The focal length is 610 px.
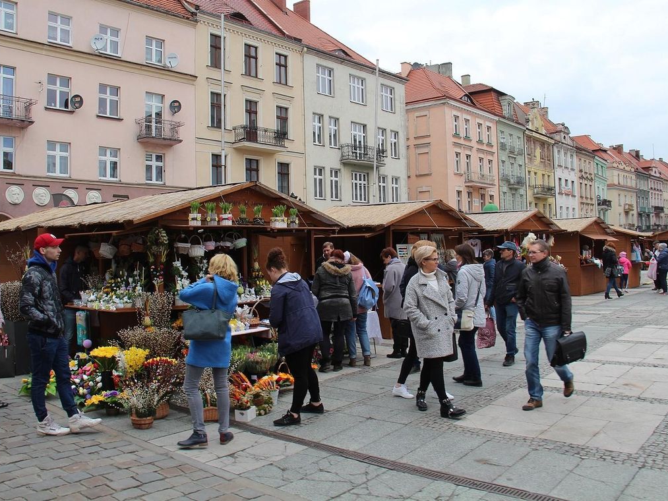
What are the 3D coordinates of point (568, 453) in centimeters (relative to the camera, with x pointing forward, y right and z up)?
(532, 202, -175)

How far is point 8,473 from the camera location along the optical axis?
16.6 ft

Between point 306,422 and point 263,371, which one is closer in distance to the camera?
point 306,422

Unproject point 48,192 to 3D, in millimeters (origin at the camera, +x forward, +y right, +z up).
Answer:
(25521, -11986, 2422)

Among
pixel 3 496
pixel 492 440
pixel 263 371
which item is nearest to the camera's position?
pixel 3 496

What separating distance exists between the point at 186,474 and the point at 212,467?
0.26 m

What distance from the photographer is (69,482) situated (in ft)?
16.0

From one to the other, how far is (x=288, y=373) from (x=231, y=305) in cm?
273

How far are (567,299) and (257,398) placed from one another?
3.52 meters

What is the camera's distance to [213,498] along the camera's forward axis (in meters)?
4.50

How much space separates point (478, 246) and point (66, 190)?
17.3 meters

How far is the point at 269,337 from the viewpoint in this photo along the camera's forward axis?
30.8ft

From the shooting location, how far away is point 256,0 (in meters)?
37.7

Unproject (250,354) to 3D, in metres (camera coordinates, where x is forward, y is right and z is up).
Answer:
(7.79, -1.06, -1.33)

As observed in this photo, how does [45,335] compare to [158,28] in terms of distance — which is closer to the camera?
[45,335]

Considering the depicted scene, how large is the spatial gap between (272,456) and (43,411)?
8.01ft

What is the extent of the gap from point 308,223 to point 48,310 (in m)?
6.16

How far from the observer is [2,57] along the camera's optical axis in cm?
2451

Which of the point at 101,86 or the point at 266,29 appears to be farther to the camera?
the point at 266,29

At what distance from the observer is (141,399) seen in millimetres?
6439

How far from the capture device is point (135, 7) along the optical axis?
28.3 meters

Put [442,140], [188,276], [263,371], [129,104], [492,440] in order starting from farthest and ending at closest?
1. [442,140]
2. [129,104]
3. [188,276]
4. [263,371]
5. [492,440]

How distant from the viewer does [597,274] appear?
2358cm
